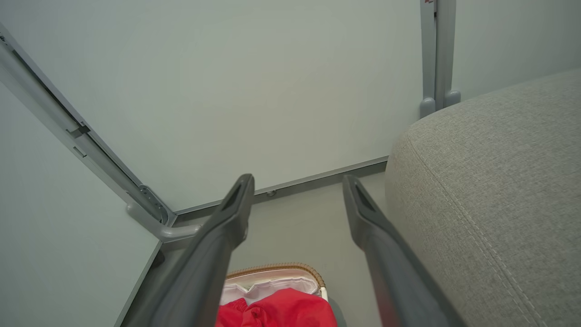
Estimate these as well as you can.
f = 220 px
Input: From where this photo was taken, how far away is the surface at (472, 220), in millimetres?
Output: Roughly 219 millimetres from the viewpoint.
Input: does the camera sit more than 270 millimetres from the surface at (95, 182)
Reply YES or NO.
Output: YES
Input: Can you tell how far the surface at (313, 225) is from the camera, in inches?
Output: Maybe 27.2 inches.
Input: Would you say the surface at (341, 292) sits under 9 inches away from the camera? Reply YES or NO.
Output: NO
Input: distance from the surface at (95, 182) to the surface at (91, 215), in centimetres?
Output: I'd say 9.4 centimetres.
